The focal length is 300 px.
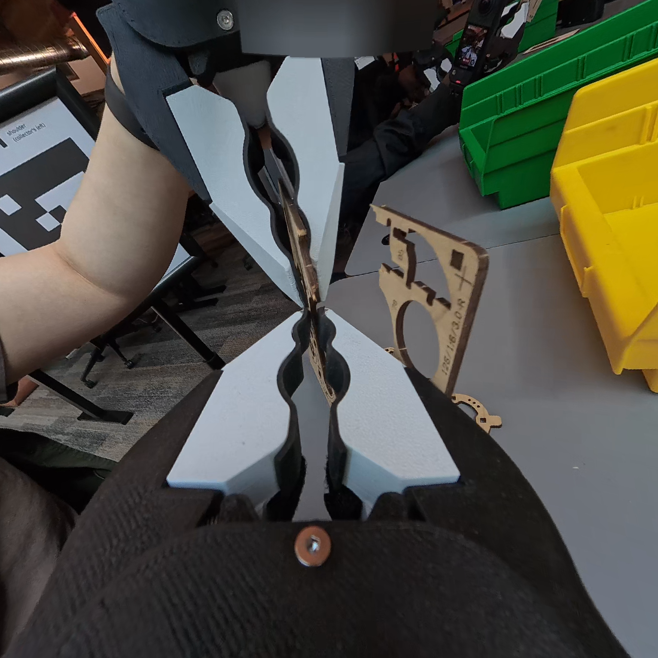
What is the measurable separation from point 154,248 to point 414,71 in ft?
2.333

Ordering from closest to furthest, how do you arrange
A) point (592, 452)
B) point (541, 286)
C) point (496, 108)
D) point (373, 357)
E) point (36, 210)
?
point (373, 357), point (592, 452), point (541, 286), point (36, 210), point (496, 108)

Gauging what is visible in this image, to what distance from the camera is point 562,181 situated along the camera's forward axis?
0.820 ft

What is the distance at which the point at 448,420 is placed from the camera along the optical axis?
0.257 feet

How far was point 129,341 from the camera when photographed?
2.583m

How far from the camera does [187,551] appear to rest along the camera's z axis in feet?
0.157

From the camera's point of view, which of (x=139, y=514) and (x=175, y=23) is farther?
(x=175, y=23)

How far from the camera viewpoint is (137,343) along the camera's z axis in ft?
8.180

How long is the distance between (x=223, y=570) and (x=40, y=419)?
10.424 feet

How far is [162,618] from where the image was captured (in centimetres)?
4.1

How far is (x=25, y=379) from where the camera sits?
101.69 inches

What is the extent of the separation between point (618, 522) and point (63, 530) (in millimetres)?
406

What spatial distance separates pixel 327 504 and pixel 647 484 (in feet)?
0.530

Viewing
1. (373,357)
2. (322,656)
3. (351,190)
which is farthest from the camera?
(351,190)

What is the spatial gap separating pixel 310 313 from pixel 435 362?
0.469 ft

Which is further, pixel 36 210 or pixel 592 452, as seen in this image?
pixel 36 210

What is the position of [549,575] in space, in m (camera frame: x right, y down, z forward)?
(0.036, 0.041, 0.050)

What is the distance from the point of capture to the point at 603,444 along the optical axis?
160 millimetres

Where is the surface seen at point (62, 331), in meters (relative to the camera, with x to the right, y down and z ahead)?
(-0.270, 0.003, 0.294)

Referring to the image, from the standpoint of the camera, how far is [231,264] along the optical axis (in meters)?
2.882

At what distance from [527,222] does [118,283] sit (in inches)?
17.04

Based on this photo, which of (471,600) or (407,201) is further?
(407,201)

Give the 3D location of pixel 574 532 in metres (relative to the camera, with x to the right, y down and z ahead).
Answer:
(0.112, 0.093, 0.140)
